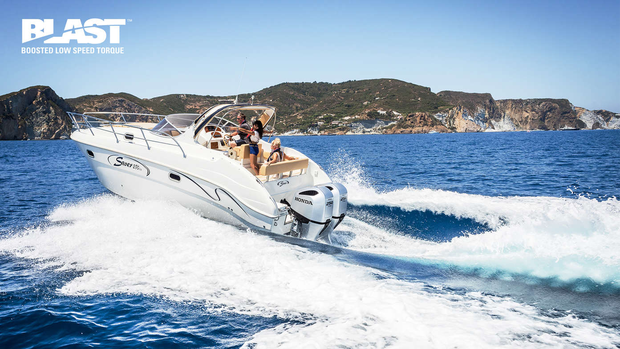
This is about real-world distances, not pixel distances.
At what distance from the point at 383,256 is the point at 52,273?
5.50m

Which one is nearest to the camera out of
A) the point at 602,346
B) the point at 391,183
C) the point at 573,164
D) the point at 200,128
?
the point at 602,346

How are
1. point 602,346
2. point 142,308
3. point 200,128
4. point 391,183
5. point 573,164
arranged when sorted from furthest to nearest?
point 573,164, point 391,183, point 200,128, point 142,308, point 602,346

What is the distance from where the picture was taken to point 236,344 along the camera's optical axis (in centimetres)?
380

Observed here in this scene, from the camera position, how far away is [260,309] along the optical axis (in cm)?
457

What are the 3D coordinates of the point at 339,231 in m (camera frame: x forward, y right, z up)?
(8.73, 0.73, -1.38)

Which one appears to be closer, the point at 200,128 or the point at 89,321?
the point at 89,321

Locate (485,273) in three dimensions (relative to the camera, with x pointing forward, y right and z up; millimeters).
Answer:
(5812, 2842, -1605)

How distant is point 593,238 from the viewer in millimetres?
6586

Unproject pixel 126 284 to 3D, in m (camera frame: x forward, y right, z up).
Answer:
(5.21, -2.66, -1.59)

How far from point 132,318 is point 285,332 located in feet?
6.24

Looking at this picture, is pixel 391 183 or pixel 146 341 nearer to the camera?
pixel 146 341

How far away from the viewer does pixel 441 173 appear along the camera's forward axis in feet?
61.8

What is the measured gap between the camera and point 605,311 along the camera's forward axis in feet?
14.7

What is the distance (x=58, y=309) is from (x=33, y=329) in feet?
1.40

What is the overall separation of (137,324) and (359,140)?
71.5 metres

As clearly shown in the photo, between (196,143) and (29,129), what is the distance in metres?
90.2

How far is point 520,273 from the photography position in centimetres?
571

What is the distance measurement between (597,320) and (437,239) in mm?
3798

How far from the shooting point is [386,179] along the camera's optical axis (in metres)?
17.1

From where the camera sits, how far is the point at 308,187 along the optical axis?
8648 mm

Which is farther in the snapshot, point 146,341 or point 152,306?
point 152,306

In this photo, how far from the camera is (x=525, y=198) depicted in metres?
11.0
